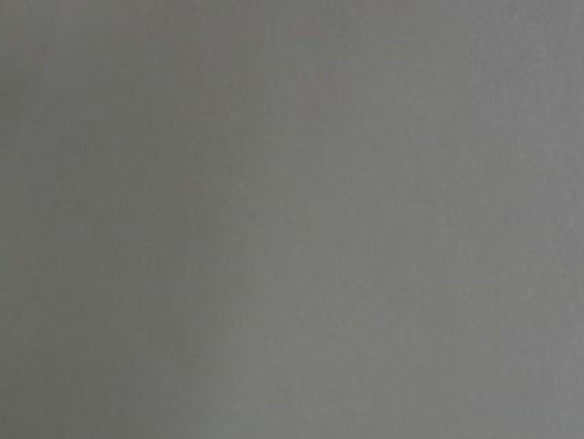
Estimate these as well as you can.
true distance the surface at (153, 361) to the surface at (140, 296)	2.2 centimetres
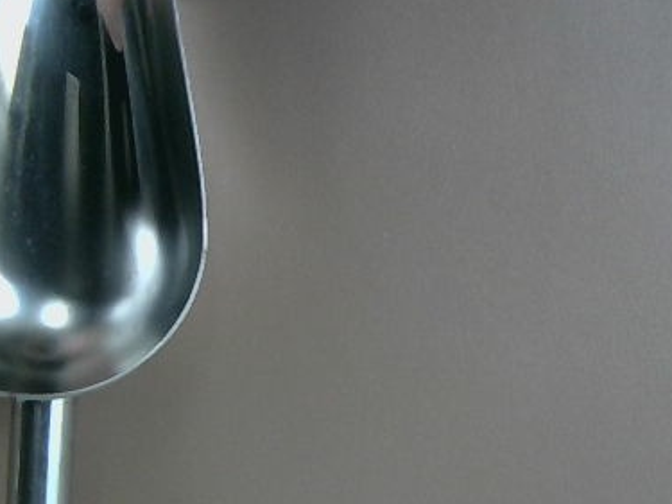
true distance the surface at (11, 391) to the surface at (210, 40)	13.5 centimetres
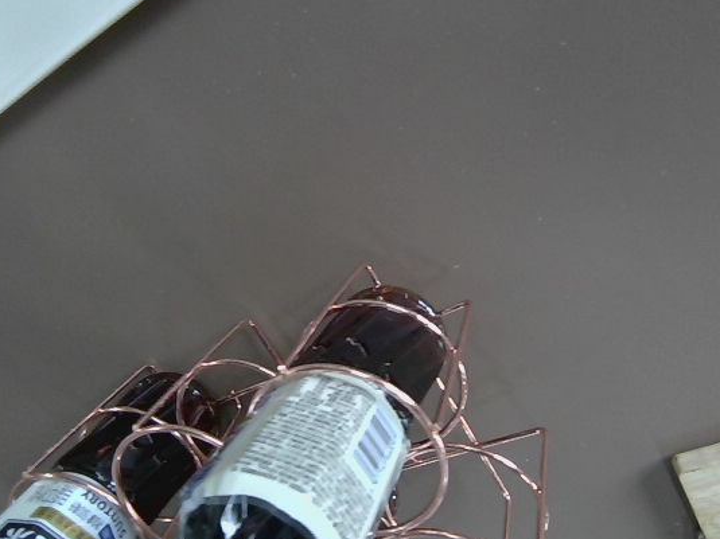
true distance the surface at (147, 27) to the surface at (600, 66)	22.8 centimetres
